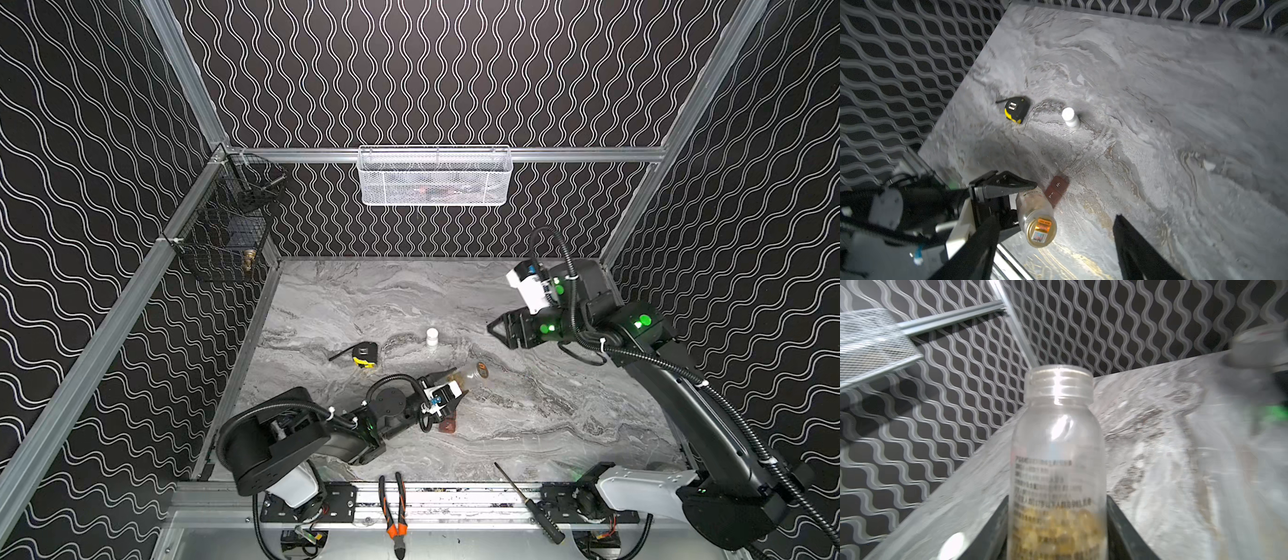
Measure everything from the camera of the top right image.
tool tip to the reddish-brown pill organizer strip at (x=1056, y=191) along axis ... 22.4 centimetres.
